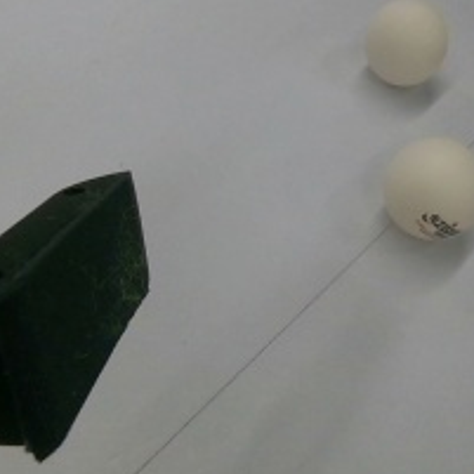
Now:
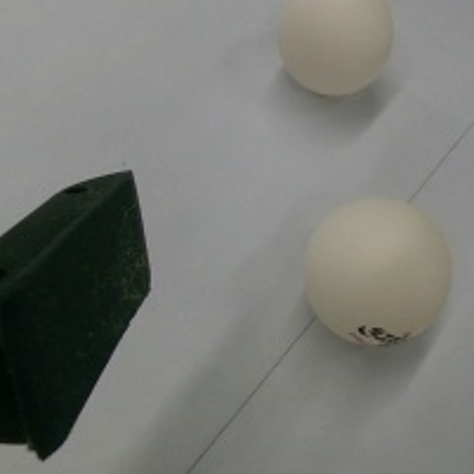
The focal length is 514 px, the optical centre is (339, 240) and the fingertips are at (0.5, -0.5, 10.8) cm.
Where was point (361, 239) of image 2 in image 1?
[427, 158]
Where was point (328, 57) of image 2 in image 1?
[402, 54]
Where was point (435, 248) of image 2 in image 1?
out of view
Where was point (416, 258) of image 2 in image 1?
[464, 173]
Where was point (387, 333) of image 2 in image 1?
[442, 220]
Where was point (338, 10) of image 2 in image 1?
[408, 24]
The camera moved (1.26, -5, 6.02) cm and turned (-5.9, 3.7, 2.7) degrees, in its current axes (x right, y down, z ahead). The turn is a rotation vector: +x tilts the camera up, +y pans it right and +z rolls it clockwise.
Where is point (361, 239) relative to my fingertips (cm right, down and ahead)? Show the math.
In image 1: (427, 158)
Lens distortion: small
Without the rotation = (427, 158) rotated by (5.9, -3.7, -2.7) degrees = (389, 100)
Shift in y = 100 − 239 = -139 px
Pixels from centre = 100 − 240 = -140 px
Depth = (focal length × move down − pixels from centre × move ahead) / shift = (514 × (-5) − (-140) × 6.02) / (-139) = (-2570 − (-842.8)) / (-139) = -1727.2 / (-139) = 12.4 cm
Right of the camera = (x − centre x) × depth / focal length = (361 − 339) × 12.4 / 514 = 0.5 cm
Down from the camera = (y − centre y) × depth / focal length = (239 − 240) × 12.4 / 514 = 0.0 cm
From the fingertips = (right, down, depth) − fingertips = (0.5, 0.0, 12.4) − (0.5, -0.5, 10.8) = (0.0, 0.5, 1.6) cm
Between the fingers? maybe
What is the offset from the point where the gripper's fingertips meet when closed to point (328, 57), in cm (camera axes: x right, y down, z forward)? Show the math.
In image 1: (402, 54)
Lens distortion: small
Without the rotation = (402, 54) rotated by (5.9, -3.7, -2.7) degrees = (360, -9)
Shift in y = -9 − 57 = -66 px
Pixels from centre = -9 − 240 = -249 px
Depth = (focal length × move down − pixels from centre × move ahead) / shift = (514 × (-5) − (-249) × 6.02) / (-66) = (-2570 − (-1498.98)) / (-66) = -1071.02 / (-66) = 16.2 cm
Right of the camera = (x − centre x) × depth / focal length = (328 − 339) × 16.2 / 514 = -0.3 cm
Down from the camera = (y − centre y) × depth / focal length = (57 − 240) × 16.2 / 514 = -5.8 cm
From the fingertips = (right, down, depth) − fingertips = (-0.3, -5.8, 16.2) − (0.5, -0.5, 10.8) = (-0.8, -5.3, 5.4) cm
Between the fingers? no
